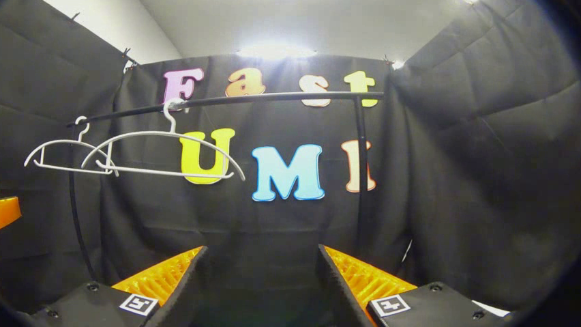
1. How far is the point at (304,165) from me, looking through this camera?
I'd estimate 1.055 m.
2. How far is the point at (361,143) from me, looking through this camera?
I'd estimate 0.408 m.
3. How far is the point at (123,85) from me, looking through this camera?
I'd estimate 1.022 m.
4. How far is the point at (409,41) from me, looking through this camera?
I'd estimate 2.147 m.
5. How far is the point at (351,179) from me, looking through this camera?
I'd estimate 1.058 m.
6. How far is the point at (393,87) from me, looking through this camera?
I'd estimate 1.158 m.
